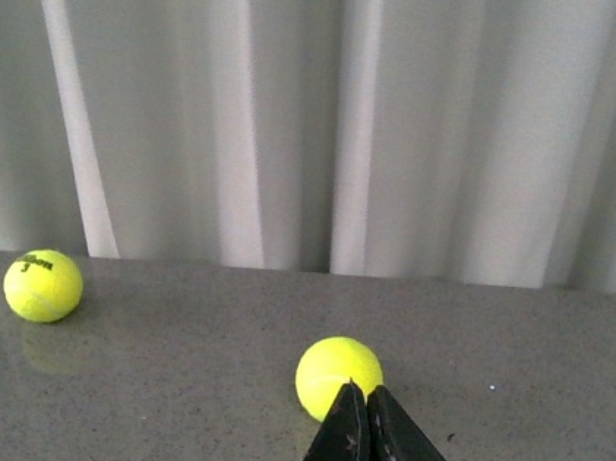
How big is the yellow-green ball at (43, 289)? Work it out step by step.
Real span ≈ 6.5 cm
Edges: (43, 250), (43, 321)
Apparent span = 321 - 250 = 71 px
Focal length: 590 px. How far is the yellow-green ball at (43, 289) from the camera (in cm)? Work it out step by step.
Depth = focal length · real span / apparent span = 590 · 6.5 / 71 = 54.0 cm
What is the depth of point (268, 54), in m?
0.521
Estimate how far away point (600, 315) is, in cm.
59.5
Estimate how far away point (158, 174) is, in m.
0.626
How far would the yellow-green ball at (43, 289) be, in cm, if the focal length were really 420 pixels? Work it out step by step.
Depth = focal length · real span / apparent span = 420 · 6.5 / 71 = 38.5 cm
